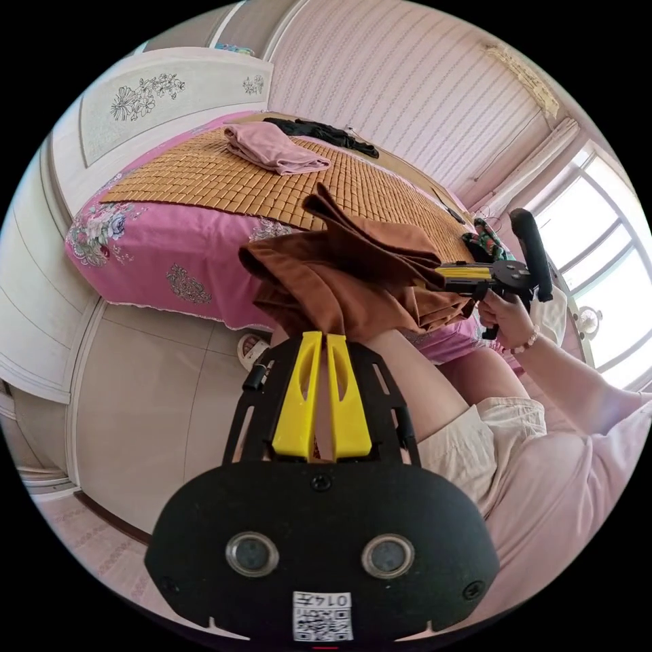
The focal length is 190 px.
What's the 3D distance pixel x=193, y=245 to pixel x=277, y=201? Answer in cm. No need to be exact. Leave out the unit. 22
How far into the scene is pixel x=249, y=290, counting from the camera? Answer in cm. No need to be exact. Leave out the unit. 39
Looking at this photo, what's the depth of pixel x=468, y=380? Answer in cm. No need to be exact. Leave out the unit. 48
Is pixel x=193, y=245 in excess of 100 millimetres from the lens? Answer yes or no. Yes.
